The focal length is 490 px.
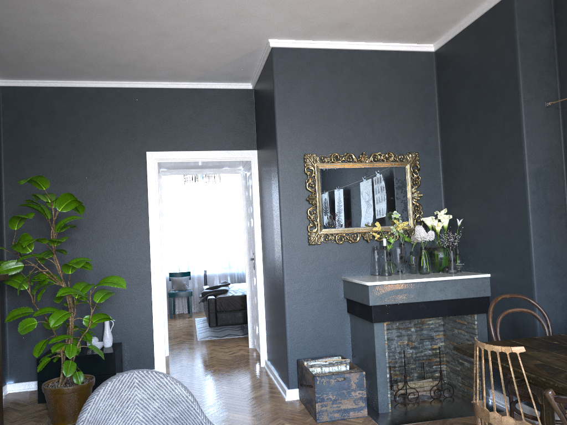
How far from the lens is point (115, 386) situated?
6.31ft

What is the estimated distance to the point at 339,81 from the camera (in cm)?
426

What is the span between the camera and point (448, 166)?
4.30 m

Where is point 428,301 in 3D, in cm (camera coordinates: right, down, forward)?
(109, 61, 369)

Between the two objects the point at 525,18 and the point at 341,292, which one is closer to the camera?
the point at 525,18

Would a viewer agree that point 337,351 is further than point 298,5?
Yes

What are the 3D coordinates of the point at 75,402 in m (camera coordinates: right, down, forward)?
(-1.55, 1.36, 3.66)

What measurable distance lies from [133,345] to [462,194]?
343cm

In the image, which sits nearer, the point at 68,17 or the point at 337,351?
the point at 68,17

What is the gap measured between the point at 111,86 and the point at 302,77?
2063 millimetres

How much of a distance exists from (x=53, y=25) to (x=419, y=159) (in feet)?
10.3

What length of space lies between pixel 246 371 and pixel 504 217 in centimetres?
289

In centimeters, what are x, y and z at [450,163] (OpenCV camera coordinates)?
(145, -49, 426)

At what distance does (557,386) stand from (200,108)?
4.22m

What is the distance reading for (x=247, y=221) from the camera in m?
6.10

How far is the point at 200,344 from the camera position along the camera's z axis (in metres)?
6.43

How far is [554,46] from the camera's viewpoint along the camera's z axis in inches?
135

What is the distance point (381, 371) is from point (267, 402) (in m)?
1.00

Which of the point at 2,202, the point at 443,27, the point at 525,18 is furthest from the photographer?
the point at 2,202

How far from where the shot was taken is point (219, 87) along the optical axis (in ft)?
17.0

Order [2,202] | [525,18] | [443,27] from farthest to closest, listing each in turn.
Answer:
[2,202] → [443,27] → [525,18]

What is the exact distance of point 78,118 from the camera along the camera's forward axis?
491 centimetres

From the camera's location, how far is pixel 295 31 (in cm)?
400
